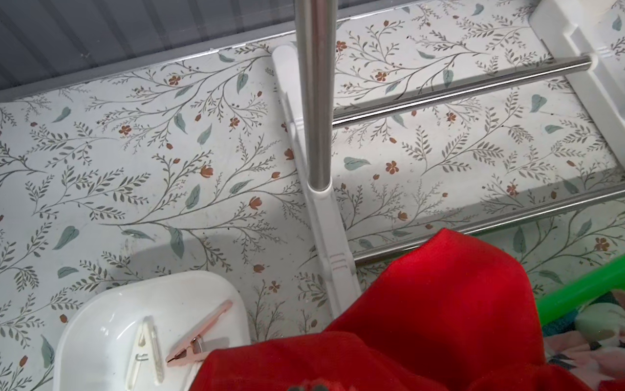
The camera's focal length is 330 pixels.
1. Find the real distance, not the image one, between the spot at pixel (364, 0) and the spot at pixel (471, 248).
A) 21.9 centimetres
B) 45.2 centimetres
B
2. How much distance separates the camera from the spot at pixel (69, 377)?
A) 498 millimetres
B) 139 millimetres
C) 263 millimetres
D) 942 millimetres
C
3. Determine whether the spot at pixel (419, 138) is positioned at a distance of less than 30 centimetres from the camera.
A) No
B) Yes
A
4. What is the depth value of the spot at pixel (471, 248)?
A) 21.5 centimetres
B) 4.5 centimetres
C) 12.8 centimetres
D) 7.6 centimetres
A
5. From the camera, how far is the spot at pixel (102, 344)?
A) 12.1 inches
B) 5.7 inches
A
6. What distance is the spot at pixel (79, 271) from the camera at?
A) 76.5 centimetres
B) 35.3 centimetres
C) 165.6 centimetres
B
